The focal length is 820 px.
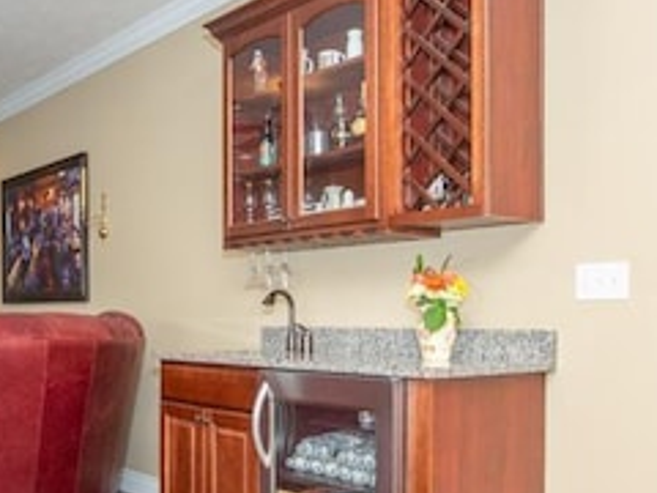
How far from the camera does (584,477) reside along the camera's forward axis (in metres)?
2.88

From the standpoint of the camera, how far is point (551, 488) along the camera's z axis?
9.67 feet

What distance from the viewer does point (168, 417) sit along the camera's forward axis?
3.56m

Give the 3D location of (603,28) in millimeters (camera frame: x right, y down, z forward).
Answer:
(848, -684, 2986)

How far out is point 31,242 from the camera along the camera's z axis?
6.00 meters

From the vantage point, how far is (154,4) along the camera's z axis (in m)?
4.62

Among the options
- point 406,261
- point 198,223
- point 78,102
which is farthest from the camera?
point 78,102

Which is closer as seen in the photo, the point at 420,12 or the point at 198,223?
the point at 420,12

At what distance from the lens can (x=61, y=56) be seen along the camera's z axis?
5.39 meters

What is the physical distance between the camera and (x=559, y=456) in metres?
2.94

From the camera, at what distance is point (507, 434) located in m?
2.82

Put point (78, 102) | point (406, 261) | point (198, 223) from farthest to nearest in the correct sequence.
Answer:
point (78, 102) > point (198, 223) > point (406, 261)

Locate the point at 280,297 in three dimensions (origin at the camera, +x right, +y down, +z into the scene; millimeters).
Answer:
(-250, 254, 4008)

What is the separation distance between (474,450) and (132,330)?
188cm

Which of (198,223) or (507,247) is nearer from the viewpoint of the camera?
(507,247)

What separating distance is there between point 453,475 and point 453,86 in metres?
1.30

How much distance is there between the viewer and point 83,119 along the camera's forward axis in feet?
18.0

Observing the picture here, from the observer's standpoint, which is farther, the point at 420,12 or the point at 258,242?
the point at 258,242

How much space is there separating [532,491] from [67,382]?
185cm

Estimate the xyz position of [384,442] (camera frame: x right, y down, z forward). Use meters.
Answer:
(0.16, 0.61, 2.56)

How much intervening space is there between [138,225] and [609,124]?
9.42ft

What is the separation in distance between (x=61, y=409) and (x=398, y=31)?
6.52ft

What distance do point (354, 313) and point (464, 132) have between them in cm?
104
